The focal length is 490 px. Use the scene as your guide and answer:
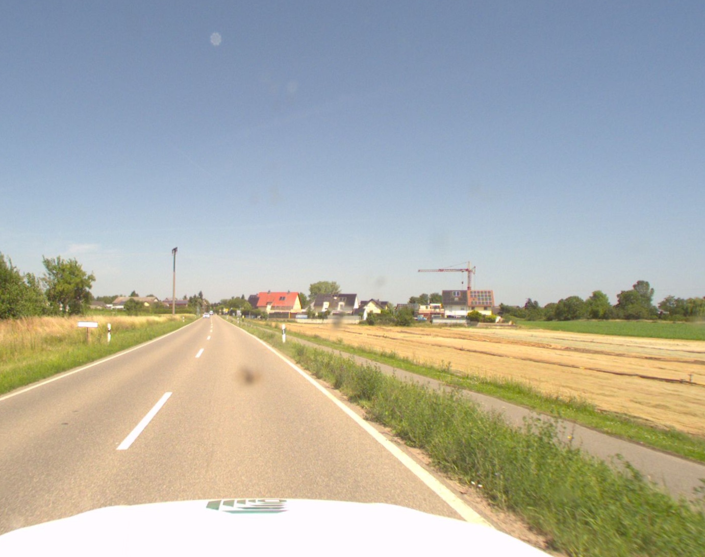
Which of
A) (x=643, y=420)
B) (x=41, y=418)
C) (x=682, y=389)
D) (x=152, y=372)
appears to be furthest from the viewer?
(x=682, y=389)

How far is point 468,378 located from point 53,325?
20068 mm

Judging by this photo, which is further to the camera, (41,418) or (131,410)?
(131,410)

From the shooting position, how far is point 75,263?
121 feet

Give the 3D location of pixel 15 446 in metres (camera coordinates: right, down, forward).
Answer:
(-3.91, 1.92, 4.92)

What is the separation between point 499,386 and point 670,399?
4.82 m

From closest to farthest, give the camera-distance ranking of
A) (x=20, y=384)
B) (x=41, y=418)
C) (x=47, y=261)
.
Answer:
(x=41, y=418) < (x=20, y=384) < (x=47, y=261)

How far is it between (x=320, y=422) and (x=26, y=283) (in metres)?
36.5

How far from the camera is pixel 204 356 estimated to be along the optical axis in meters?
16.6

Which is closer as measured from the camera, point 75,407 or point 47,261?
point 75,407

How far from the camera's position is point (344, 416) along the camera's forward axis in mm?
7228

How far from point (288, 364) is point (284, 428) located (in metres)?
8.21

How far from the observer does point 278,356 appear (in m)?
17.2

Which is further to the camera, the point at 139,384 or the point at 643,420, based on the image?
the point at 643,420

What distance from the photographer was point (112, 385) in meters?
9.51

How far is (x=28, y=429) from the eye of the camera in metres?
5.65

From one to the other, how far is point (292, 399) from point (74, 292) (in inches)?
1366

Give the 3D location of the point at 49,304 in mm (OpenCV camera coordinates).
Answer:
(-24670, 1940, 35769)

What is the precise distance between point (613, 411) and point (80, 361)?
14.5 metres

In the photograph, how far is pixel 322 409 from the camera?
778 cm

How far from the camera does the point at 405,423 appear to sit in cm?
631

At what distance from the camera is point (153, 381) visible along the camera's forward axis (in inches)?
405

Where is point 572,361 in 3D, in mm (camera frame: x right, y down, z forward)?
(11598, 4662, 30979)
